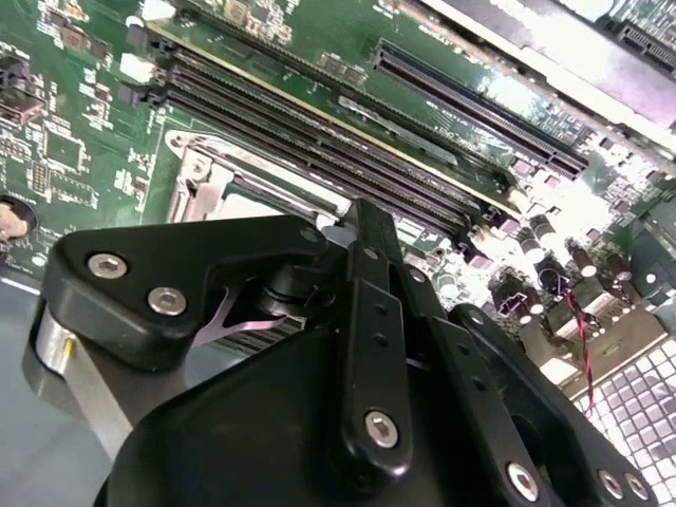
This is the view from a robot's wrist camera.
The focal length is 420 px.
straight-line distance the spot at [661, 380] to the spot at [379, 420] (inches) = 10.2
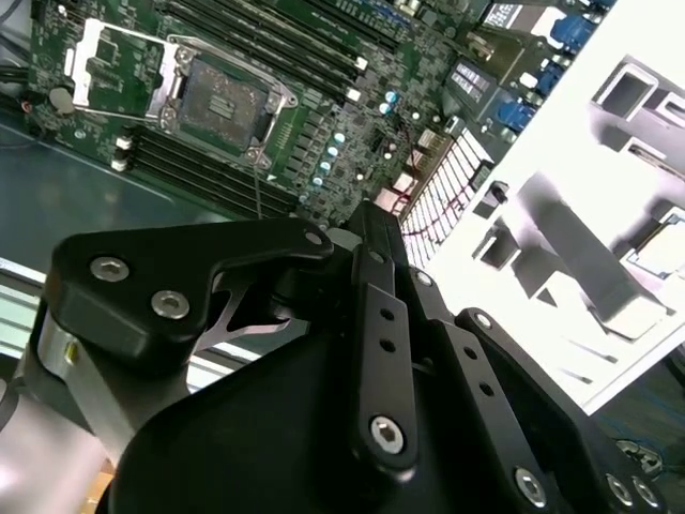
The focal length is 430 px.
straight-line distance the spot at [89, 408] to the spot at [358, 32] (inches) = 11.7
